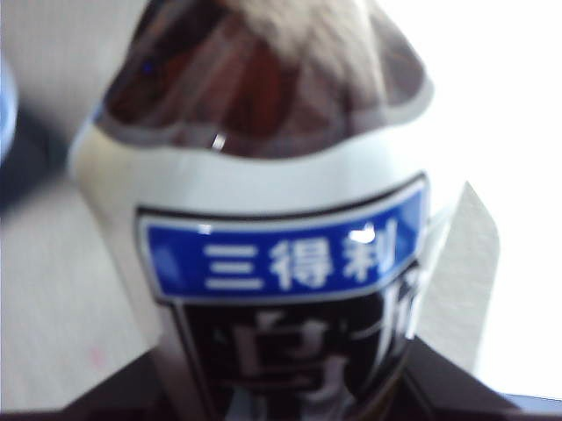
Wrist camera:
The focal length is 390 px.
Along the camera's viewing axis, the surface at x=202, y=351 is 4 inches out.
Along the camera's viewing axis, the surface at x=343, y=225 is 11 inches out.
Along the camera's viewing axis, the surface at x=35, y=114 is 11 inches out.
